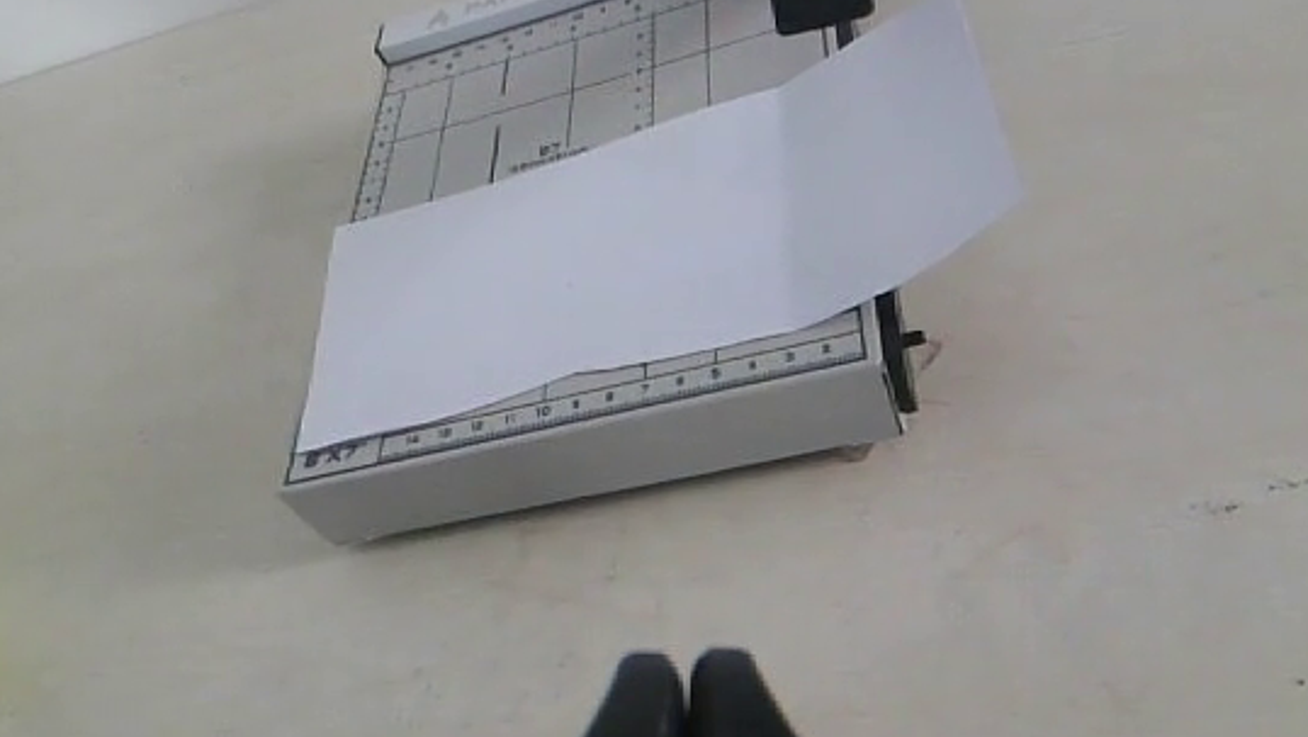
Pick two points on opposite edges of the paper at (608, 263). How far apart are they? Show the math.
Physical span ≈ 21.4 cm
Edges: (312, 379), (996, 113)
Apparent span = sqrt((996 - 312)^2 + (379 - 113)^2) = 734 px
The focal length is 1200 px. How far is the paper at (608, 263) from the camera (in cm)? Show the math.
Depth = focal length * physical span / apparent span = 1200 * 21.4 / 734 = 35.0 cm
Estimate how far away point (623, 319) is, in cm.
34.2
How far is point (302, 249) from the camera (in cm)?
48.2
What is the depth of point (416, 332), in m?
0.369
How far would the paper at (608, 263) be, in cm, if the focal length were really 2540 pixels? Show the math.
Depth = focal length * physical span / apparent span = 2540 * 21.4 / 734 = 74.1 cm
